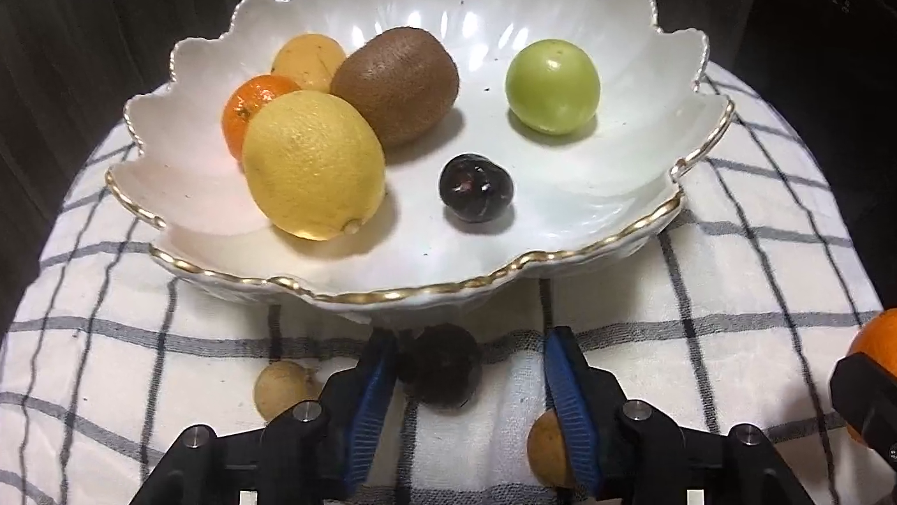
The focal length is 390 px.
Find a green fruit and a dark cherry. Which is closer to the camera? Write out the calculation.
Green fruit: pixel (551, 79), depth ≈ 16.8 cm
Dark cherry: pixel (476, 188), depth ≈ 14.4 cm
Depths: 14.4 < 16.8
Closer: dark cherry
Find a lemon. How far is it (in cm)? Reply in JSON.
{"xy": [314, 168], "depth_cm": 12.1}
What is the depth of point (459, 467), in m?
0.111
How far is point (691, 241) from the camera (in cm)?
16.4
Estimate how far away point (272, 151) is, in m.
0.120
